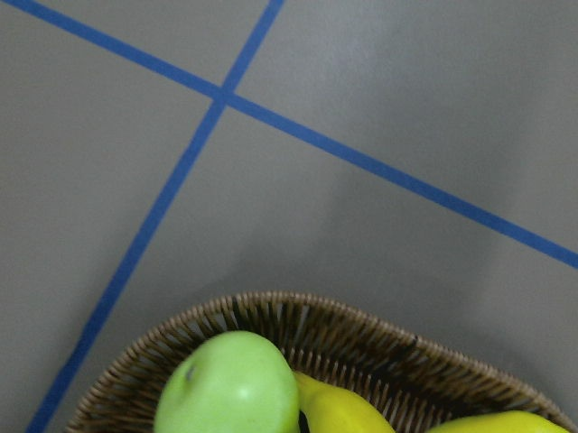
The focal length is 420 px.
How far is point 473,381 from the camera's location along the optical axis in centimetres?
23.6

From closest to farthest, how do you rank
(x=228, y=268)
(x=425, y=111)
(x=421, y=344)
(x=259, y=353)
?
(x=259, y=353) → (x=421, y=344) → (x=228, y=268) → (x=425, y=111)

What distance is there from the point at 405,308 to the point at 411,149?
0.360 ft

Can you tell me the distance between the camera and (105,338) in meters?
0.26

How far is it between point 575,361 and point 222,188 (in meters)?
0.27

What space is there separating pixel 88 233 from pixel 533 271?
29.9 centimetres

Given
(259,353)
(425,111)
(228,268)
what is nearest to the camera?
(259,353)

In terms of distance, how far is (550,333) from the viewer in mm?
281

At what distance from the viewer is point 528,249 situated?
287mm

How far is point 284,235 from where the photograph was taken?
0.912 feet

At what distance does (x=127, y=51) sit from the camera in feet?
0.95

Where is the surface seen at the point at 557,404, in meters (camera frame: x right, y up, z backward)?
(0.178, -0.126, -0.275)

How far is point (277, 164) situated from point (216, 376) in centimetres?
14.2

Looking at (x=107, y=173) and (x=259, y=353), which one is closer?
(x=259, y=353)

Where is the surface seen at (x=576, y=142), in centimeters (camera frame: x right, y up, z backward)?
(20.7, 5.2, -29.9)

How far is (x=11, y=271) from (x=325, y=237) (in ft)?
0.67

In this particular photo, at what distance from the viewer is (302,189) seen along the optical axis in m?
0.28

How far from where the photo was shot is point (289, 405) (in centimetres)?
19.6

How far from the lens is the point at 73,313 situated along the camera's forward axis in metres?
0.26

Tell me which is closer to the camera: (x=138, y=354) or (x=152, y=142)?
(x=138, y=354)

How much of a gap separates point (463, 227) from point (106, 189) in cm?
24.2

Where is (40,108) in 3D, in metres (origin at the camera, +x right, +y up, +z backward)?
(-0.168, 0.072, -0.279)
